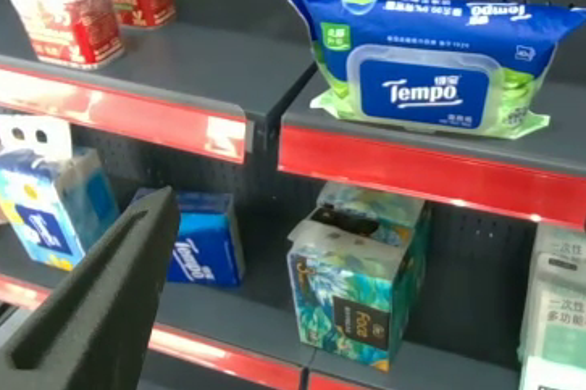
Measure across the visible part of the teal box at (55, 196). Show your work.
True span ≈ 15.2 cm
Edges: (11, 221), (103, 171)
Apparent span = √((103 − 11)² + (221 − 171)²) = 105 px
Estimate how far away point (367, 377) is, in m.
0.67
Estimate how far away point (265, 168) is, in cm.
84.0
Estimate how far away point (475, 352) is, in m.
0.71
